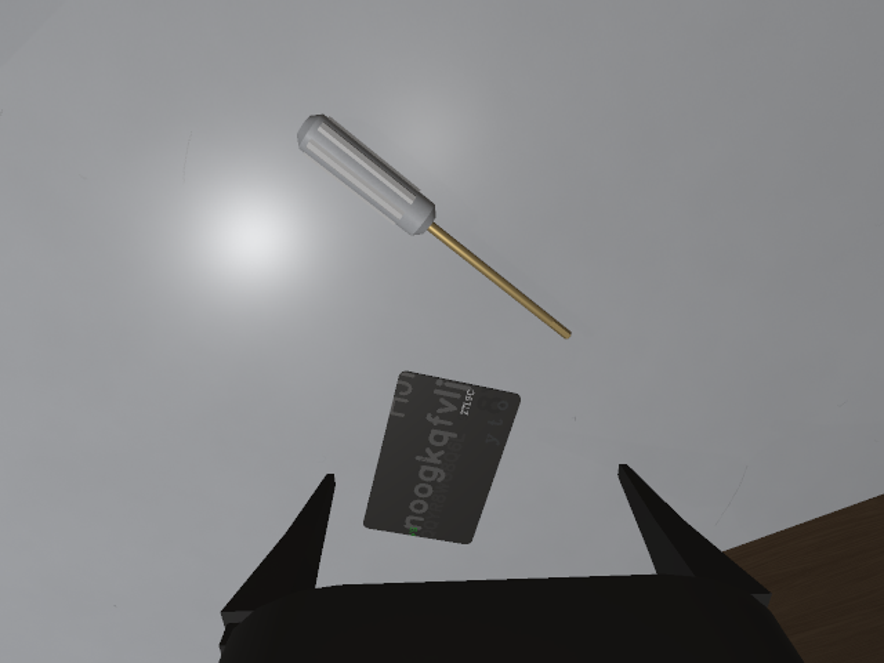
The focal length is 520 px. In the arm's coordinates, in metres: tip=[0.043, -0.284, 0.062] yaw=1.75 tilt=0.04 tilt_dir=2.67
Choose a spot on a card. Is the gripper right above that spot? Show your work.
Card: at (438, 457)
Spot straight below the gripper: (463, 387)
Offset right in the image ≈ -0.012 m
Offset up in the image ≈ -0.037 m
Image right, in the arm's axes = (cos(yaw), sin(yaw)) = (cos(1.75), sin(1.75)) = (-0.178, 0.984)
Image up, in the arm's axes = (-sin(yaw), cos(yaw)) = (-0.984, -0.178)
Move = offset right · image right + offset up · image up = -0.012 · (-0.178, 0.984) + (-0.037) · (-0.984, -0.178) = (0.039, -0.005) m
Target = tip + move = (0.043, -0.284) + (0.039, -0.005) = (0.082, -0.289) m
Length of the move = √(0.039² + (-0.005)²) = 0.039 m
Lined up (within 0.02 m)? 0.039 ≥ 0.02, so no
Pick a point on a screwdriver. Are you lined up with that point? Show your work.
Screwdriver: at (392, 196)
Spot straight below the gripper: (463, 387)
Offset right in the image ≈ -0.024 m
Offset up in the image ≈ 0.082 m
Image right, in the arm's axes = (cos(yaw), sin(yaw)) = (cos(1.75), sin(1.75)) = (-0.178, 0.984)
Image up, in the arm's axes = (-sin(yaw), cos(yaw)) = (-0.984, -0.178)
Move = offset right · image right + offset up · image up = -0.024 · (-0.178, 0.984) + 0.082 · (-0.984, -0.178) = (-0.076, -0.038) m
Target = tip + move = (0.043, -0.284) + (-0.076, -0.038) = (-0.033, -0.322) m
Length of the move = √((-0.076)² + (-0.038)²) = 0.085 m
Lined up (within 0.02 m)? 0.085 ≥ 0.02, so no
